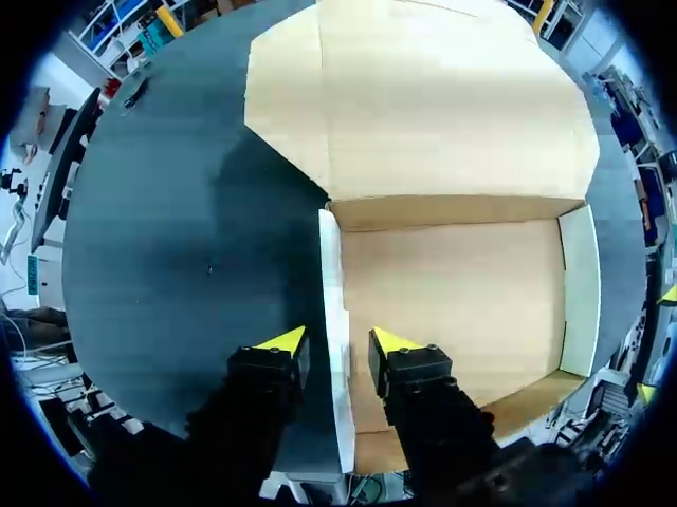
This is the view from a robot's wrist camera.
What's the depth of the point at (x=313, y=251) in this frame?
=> 13.1 centimetres
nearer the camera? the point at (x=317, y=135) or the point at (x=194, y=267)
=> the point at (x=317, y=135)
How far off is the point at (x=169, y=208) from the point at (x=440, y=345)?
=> 22.2 centimetres
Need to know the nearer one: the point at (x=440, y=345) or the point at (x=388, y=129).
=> the point at (x=388, y=129)
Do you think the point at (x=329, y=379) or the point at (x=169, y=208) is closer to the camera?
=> the point at (x=329, y=379)
